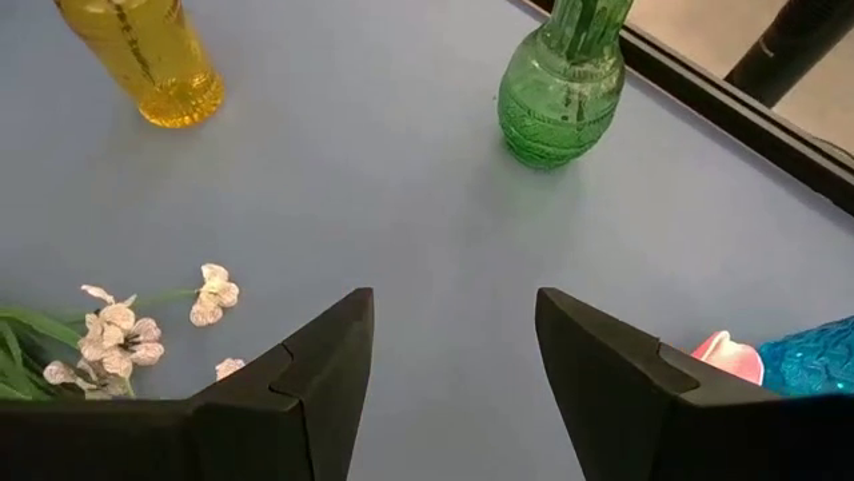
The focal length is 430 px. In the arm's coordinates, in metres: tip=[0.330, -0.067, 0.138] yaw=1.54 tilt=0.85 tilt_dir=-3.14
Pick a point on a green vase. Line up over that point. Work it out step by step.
Green vase: pixel (565, 75)
Where the gripper would land: (451, 395)
Gap right in the picture ≈ 0.065 m
Gap up in the picture ≈ 0.156 m
Picture right, in the arm's axes = (cos(yaw), sin(yaw)) = (cos(1.54), sin(1.54)) = (0.031, 1.000)
Picture up, in the arm's axes = (-sin(yaw), cos(yaw)) = (-1.000, 0.031)
Move = gap right × picture right + gap up × picture up = 0.065 × (0.031, 1.000) + 0.156 × (-1.000, 0.031) = (-0.154, 0.070) m
Target = tip + move = (0.330, -0.067) + (-0.154, 0.070) = (0.176, 0.003) m
Length of the move = √((-0.154)² + 0.070²) = 0.169 m
Lined up already (within 0.02 m)? 0.169 ≥ 0.02, so no
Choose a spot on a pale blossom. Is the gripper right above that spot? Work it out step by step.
Pale blossom: pixel (220, 291)
Where the gripper would land: (451, 395)
Gap right in the picture ≈ -0.134 m
Gap up in the picture ≈ 0.055 m
Picture right, in the arm's axes = (cos(yaw), sin(yaw)) = (cos(1.54), sin(1.54)) = (0.031, 1.000)
Picture up, in the arm's axes = (-sin(yaw), cos(yaw)) = (-1.000, 0.031)
Move = gap right × picture right + gap up × picture up = -0.134 × (0.031, 1.000) + 0.055 × (-1.000, 0.031) = (-0.059, -0.132) m
Target = tip + move = (0.330, -0.067) + (-0.059, -0.132) = (0.271, -0.199) m
Length of the move = √((-0.059)² + (-0.132)²) = 0.145 m
Lined up (within 0.02 m)? 0.145 ≥ 0.02, so no
